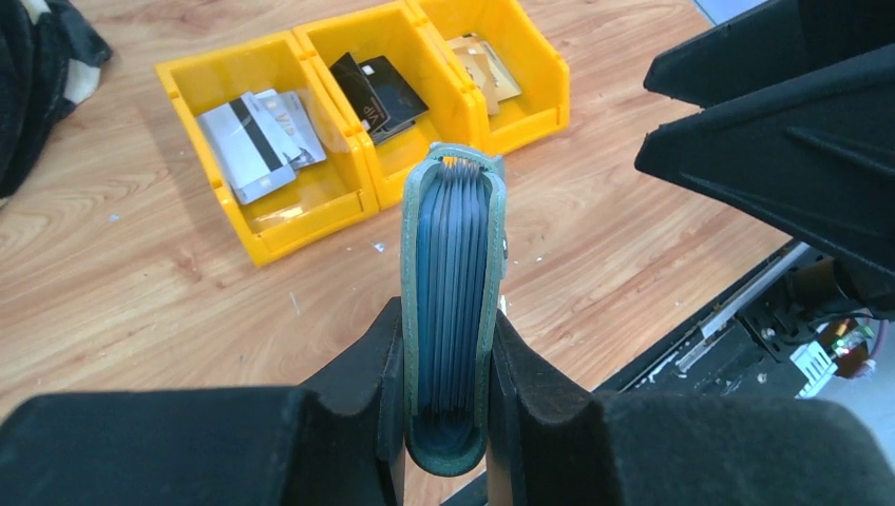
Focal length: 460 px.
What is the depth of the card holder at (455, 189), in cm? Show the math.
True size: about 7.6 cm
Edge pixels: (453, 144), (453, 474)
Size in the image = 474 - 144 = 330 px
Distance = focal length * true size / size in the image = 460 * 7.6 / 330 = 10.6 cm
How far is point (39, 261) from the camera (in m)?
0.37
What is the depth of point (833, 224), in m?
0.12
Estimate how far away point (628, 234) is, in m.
0.51
